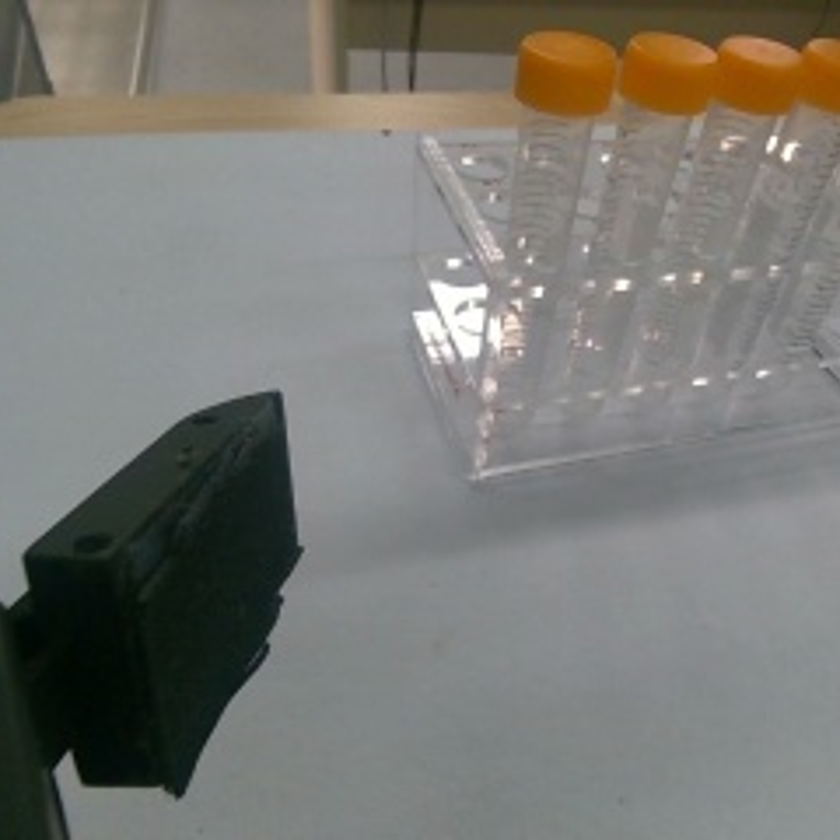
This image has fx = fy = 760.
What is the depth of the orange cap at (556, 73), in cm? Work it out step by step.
True span ≈ 2.0 cm
Edge pixels: (519, 73), (614, 73)
Apparent span = 614 - 519 = 95 px
Depth = focal length · true span / apparent span = 760 · 2.0 / 95 = 16.0 cm
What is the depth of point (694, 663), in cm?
19.4
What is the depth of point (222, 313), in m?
0.27
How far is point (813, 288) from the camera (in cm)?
22.8
